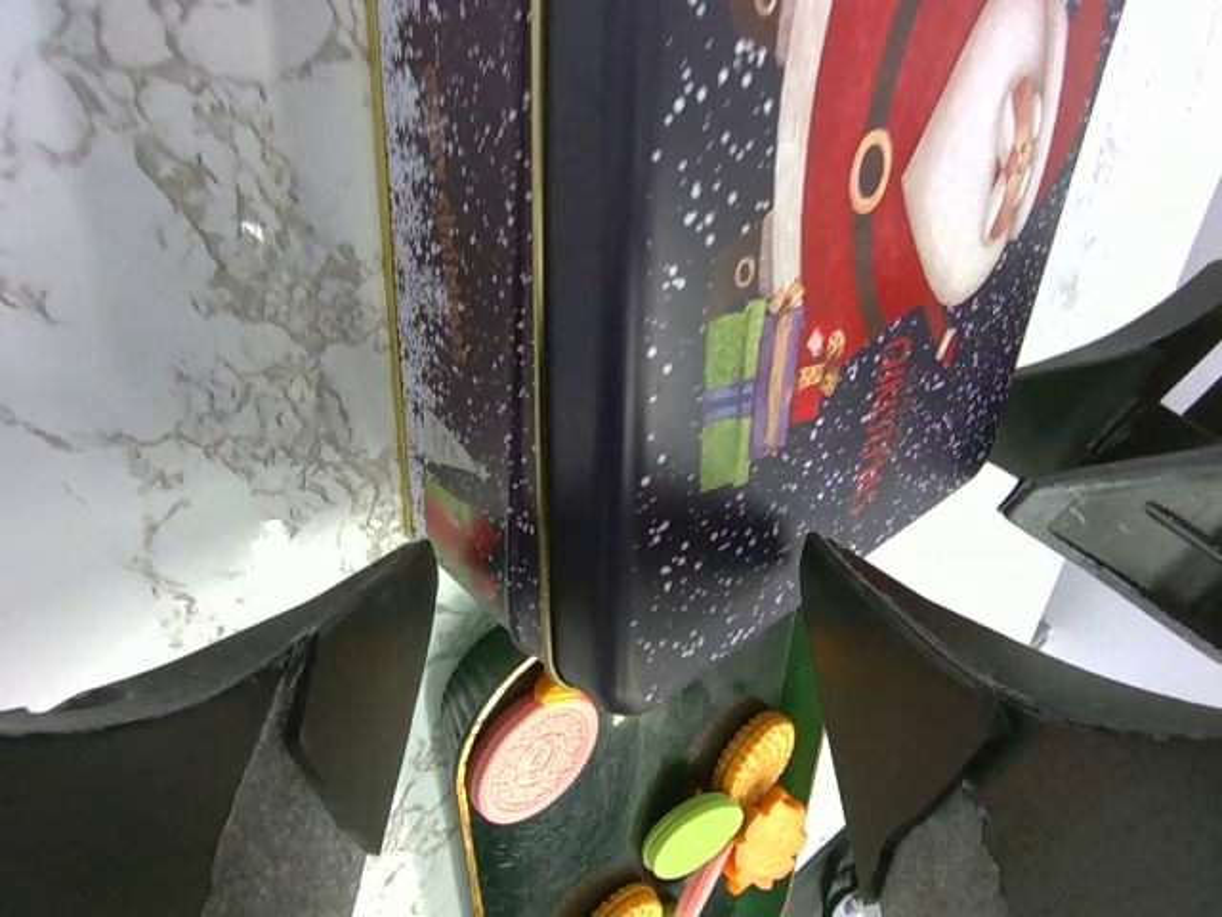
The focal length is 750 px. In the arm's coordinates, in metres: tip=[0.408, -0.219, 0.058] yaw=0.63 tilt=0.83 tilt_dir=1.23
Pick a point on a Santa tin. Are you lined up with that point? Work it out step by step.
Santa tin: pixel (722, 243)
Going straight down, the gripper lands at: (613, 554)
Offset right in the image: about -0.004 m
Offset up in the image: about 0.065 m
Image right, in the arm's axes = (cos(yaw), sin(yaw)) = (cos(0.63), sin(0.63)) = (0.808, 0.589)
Image up, in the arm's axes = (-sin(yaw), cos(yaw)) = (-0.589, 0.808)
Move = offset right * image right + offset up * image up = -0.004 * (0.808, 0.589) + 0.065 * (-0.589, 0.808) = (-0.042, 0.050) m
Goal = tip + move = (0.408, -0.219) + (-0.042, 0.050) = (0.366, -0.169) m
Length of the move = sqrt((-0.042)^2 + 0.050^2) = 0.065 m
Lined up (within 0.02 m)? 0.065 >= 0.02, so no
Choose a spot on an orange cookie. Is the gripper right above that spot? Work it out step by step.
Orange cookie: pixel (753, 763)
Going straight down, the gripper lands at: (613, 554)
Offset right in the image: about 0.114 m
Offset up in the image: about -0.175 m
Image right, in the arm's axes = (cos(yaw), sin(yaw)) = (cos(0.63), sin(0.63)) = (0.808, 0.589)
Image up, in the arm's axes = (-sin(yaw), cos(yaw)) = (-0.589, 0.808)
Move = offset right * image right + offset up * image up = 0.114 * (0.808, 0.589) + (-0.175) * (-0.589, 0.808) = (0.195, -0.074) m
Goal = tip + move = (0.408, -0.219) + (0.195, -0.074) = (0.603, -0.293) m
Length of the move = sqrt(0.195^2 + (-0.074)^2) = 0.209 m
Lined up (within 0.02 m)? 0.209 >= 0.02, so no
